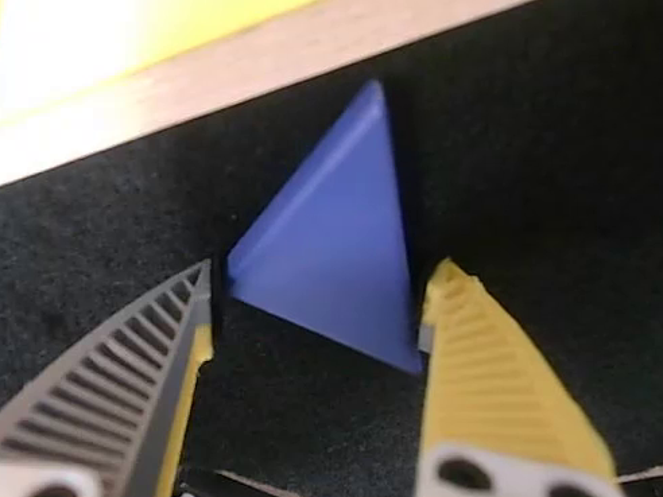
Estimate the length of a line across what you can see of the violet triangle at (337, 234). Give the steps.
Real size ≈ 3.2 cm
Edge pixels: (231, 249), (404, 226)
Size in the image = √((404 - 231)² + (249 - 226)²) = 175 px
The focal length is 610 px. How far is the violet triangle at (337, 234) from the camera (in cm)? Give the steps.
Distance from the camera = focal length · real size / size in the image = 610 · 3.2 / 175 = 11.2 cm
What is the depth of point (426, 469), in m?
0.073
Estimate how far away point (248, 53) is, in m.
0.086
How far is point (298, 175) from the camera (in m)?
0.104
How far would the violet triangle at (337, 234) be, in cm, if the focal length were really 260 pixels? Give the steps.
Distance from the camera = focal length · real size / size in the image = 260 · 3.2 / 175 = 4.8 cm
